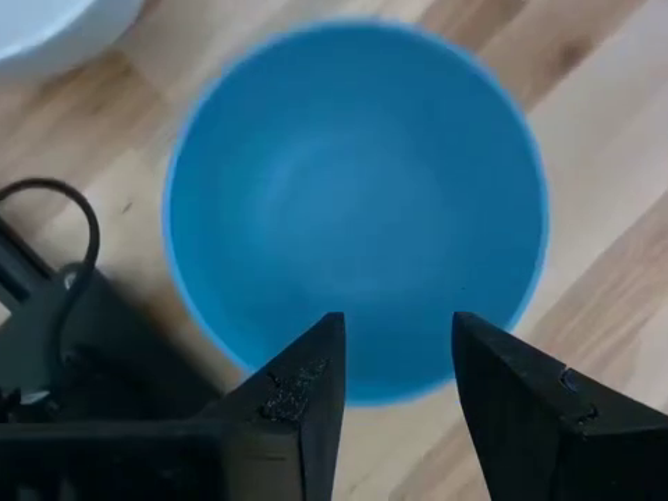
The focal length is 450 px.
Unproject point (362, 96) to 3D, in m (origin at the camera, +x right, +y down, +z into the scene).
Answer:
(0.014, -0.074, 0.218)

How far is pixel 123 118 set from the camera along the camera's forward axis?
25.1cm

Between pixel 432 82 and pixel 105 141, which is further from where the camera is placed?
pixel 105 141

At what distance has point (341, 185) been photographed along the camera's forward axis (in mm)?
247

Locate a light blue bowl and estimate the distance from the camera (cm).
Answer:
[355, 209], 24.7 cm

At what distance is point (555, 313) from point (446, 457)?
0.11 m

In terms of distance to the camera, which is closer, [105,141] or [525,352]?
[525,352]

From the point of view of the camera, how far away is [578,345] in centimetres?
25.4

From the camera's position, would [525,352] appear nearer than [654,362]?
Yes

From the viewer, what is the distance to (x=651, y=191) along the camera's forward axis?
0.814 feet

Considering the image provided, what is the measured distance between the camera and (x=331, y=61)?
0.20 metres

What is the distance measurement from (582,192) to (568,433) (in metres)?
0.23

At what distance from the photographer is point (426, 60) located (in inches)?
7.35

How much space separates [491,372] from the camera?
80mm

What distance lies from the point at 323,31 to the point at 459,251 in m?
0.12

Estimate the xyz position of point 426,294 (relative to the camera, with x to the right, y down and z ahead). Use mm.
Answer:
(49, 23, 237)

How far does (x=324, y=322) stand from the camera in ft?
0.33

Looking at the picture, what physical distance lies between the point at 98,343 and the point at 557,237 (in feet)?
0.84
